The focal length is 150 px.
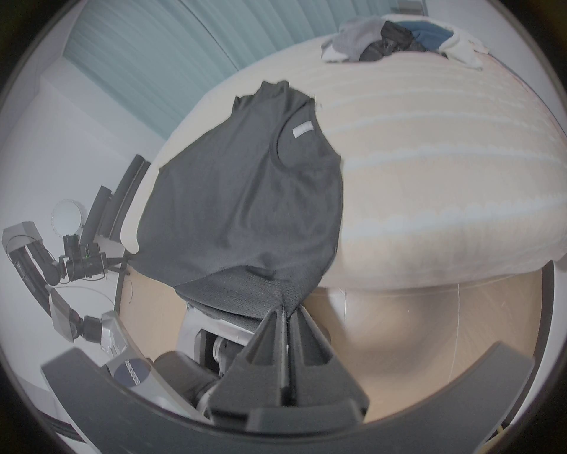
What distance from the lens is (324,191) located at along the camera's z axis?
153 millimetres

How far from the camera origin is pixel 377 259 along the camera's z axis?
133mm

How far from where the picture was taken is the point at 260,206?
0.628ft

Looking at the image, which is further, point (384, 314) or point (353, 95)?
point (384, 314)

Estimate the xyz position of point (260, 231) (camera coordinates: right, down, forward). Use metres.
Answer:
(-0.026, 0.005, 0.180)

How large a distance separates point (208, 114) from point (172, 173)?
342 mm

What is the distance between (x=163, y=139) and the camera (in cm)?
181.3

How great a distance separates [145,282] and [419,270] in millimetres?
1853

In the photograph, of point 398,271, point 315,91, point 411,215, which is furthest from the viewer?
point 315,91

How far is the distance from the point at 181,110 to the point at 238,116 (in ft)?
6.547

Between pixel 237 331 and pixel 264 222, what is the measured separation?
0.305m

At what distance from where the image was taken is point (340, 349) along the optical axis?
15.38 inches

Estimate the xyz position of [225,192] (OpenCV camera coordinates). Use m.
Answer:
(-0.093, -0.056, 0.236)

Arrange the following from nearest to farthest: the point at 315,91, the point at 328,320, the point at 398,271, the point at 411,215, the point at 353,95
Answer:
1. the point at 411,215
2. the point at 398,271
3. the point at 353,95
4. the point at 315,91
5. the point at 328,320

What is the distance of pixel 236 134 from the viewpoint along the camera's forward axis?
29.1 cm

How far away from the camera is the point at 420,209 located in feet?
0.357

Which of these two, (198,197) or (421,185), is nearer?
(421,185)

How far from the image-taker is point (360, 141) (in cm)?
16.3

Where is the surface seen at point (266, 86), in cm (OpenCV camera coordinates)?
(-4.6, -39.6, 33.6)

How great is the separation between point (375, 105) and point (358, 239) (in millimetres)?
215

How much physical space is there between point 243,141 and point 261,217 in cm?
18.0

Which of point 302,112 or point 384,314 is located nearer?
point 302,112

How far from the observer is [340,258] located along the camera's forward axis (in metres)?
0.144
